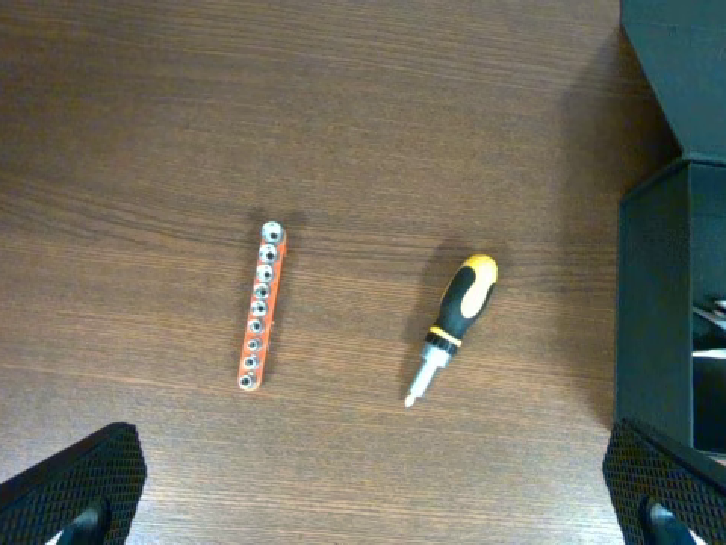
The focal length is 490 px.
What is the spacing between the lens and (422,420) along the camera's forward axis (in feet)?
1.150

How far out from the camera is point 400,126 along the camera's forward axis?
0.398 meters

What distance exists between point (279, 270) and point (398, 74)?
0.629 feet

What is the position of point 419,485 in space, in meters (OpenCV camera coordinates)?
(0.040, 0.149, 0.342)

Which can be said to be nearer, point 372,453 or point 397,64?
point 372,453

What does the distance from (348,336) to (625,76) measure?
320mm

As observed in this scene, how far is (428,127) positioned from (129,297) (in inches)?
10.47

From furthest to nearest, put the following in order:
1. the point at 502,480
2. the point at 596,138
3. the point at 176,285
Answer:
the point at 596,138 → the point at 176,285 → the point at 502,480

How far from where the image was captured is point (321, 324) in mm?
364

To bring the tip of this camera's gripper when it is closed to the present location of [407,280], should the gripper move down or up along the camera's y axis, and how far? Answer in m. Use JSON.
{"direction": "up", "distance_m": 0.028}

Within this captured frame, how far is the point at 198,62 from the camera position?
1.341 ft

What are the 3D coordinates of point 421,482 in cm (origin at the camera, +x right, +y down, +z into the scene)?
(4.1, 14.7, 34.2)

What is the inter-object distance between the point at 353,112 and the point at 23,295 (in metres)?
0.287

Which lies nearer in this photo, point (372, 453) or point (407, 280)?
point (372, 453)

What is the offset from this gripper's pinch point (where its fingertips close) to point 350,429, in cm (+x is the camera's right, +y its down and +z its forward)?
(-1.1, 7.7, 25.4)

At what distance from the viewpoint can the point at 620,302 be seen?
36.5cm

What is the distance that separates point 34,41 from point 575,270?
1.567 ft

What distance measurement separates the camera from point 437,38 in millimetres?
415

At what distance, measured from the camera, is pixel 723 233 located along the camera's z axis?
0.379 metres

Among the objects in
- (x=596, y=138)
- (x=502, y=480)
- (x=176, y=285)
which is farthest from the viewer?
(x=596, y=138)

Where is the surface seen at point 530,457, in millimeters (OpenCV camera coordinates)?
(119, 132, 346)

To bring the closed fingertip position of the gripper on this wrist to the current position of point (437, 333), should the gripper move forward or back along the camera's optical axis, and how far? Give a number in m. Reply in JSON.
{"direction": "forward", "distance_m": 0.246}

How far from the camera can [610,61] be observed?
1.348 ft

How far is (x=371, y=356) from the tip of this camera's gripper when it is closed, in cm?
26.6

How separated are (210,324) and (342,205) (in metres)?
0.133

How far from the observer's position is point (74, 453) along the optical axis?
79 mm
